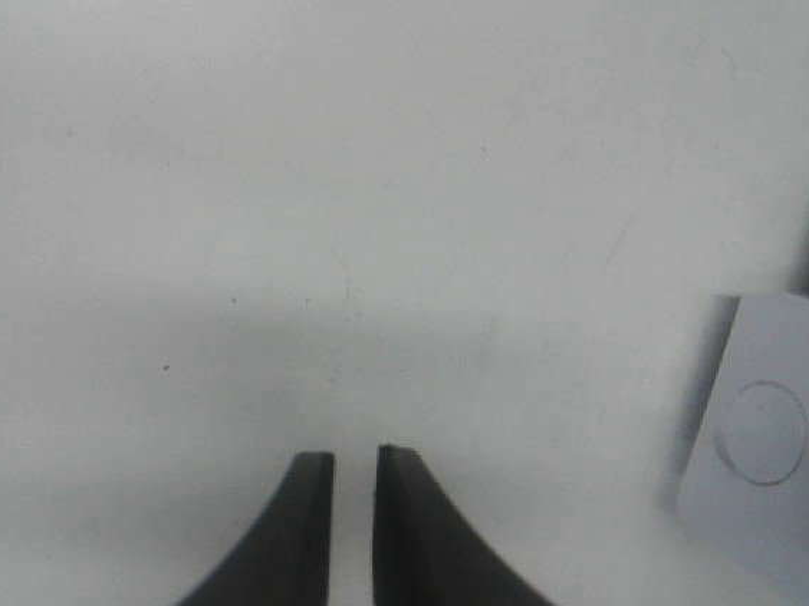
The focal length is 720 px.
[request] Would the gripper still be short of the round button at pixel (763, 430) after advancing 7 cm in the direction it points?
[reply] yes
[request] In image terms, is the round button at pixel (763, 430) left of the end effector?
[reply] no
